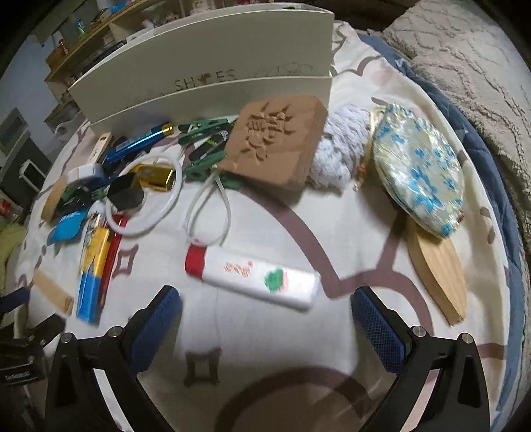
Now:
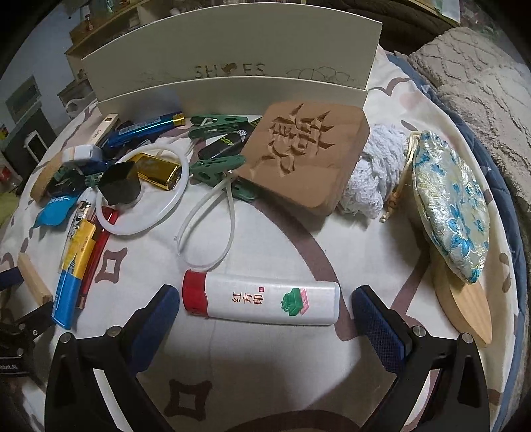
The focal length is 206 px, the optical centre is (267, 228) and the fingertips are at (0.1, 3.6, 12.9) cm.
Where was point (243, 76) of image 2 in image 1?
[217, 83]
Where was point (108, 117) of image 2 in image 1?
[102, 136]
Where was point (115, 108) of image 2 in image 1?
[108, 127]
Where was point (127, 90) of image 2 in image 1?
[117, 110]
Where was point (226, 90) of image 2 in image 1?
[204, 98]
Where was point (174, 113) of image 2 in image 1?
[162, 124]
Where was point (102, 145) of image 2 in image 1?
[102, 162]
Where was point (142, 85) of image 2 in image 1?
[129, 103]
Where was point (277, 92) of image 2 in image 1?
[249, 93]
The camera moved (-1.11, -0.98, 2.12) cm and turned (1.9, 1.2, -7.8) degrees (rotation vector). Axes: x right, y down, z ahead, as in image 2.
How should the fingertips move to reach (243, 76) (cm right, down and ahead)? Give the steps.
Same point in image 1: (217, 83)
Lens distortion: too large to triangulate
Depth: about 13.8 cm
Right of the camera: about -2.1 cm
Down from the camera: about -12.9 cm
Offset = (right, down, depth) - fingertips = (-2.1, -12.9, 13.8) - (0.1, 3.6, 12.9) = (-2.2, -16.5, 0.9) cm
If I closed now, would that point be between the fingertips? no
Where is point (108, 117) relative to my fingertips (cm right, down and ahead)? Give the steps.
Same point in image 1: (102, 136)
Lens distortion: too large to triangulate
Depth: about 16.5 cm
Right of the camera: about -19.4 cm
Down from the camera: about -13.6 cm
Offset = (right, down, depth) - fingertips = (-19.4, -13.6, 16.5) - (0.1, 3.6, 12.9) = (-19.5, -17.2, 3.6) cm
If I closed now, would that point be between the fingertips? no
